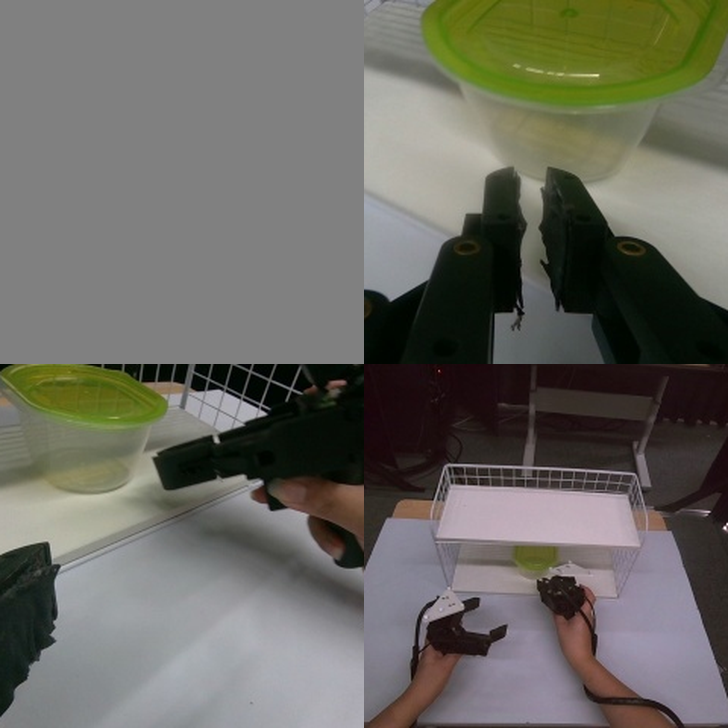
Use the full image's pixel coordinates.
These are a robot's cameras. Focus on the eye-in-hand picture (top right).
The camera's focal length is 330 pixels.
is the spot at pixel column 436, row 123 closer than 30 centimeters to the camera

yep

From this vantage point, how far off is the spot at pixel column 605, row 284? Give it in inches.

3.0 inches

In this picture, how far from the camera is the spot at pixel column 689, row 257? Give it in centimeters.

13.3 centimeters

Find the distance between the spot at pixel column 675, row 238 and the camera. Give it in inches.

5.4 inches

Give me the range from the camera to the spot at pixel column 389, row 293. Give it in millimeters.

131 millimeters

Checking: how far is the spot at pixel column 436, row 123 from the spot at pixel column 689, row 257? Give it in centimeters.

13.4 centimeters

